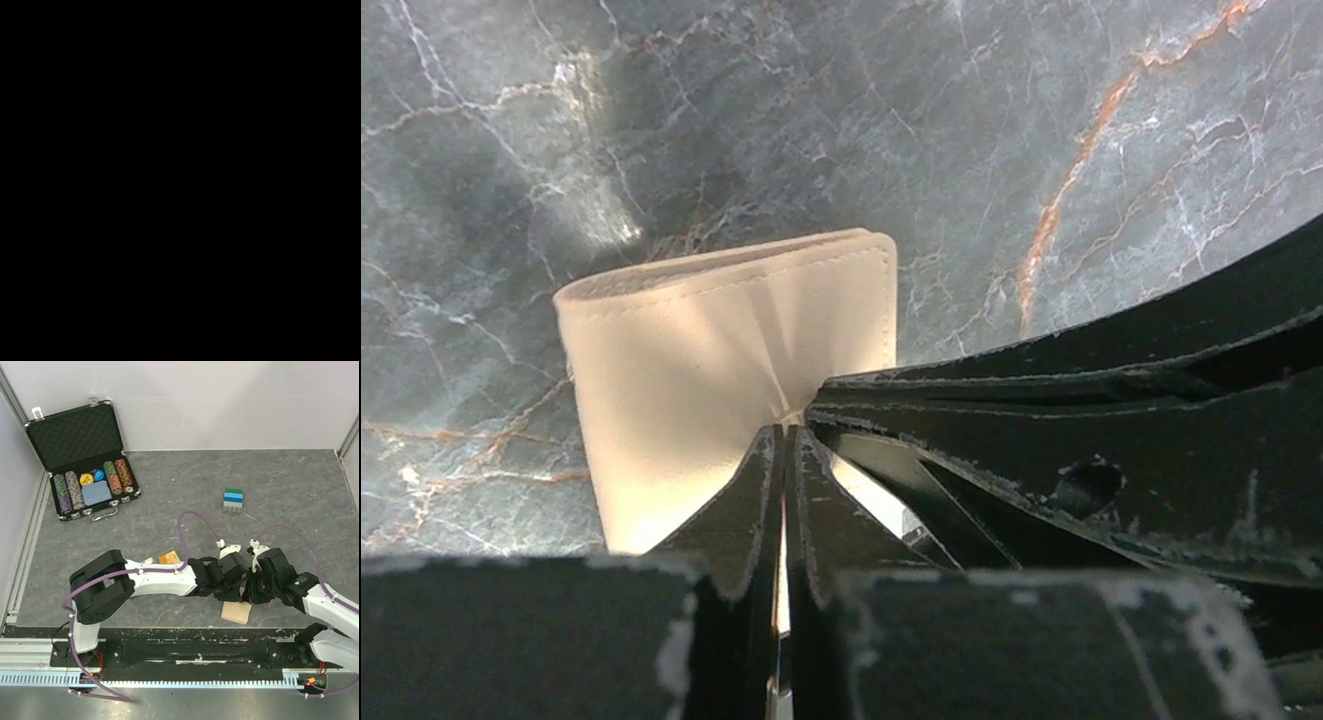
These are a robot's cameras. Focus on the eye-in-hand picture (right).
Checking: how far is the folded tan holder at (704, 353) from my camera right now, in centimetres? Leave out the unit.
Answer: 14.1
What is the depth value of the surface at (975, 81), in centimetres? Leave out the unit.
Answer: 16.1
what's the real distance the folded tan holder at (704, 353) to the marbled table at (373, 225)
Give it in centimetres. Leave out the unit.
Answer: 6.5
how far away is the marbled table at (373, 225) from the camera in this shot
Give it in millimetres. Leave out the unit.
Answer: 107
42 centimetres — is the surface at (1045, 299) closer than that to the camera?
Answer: yes
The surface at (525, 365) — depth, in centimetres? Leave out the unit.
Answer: 13.0
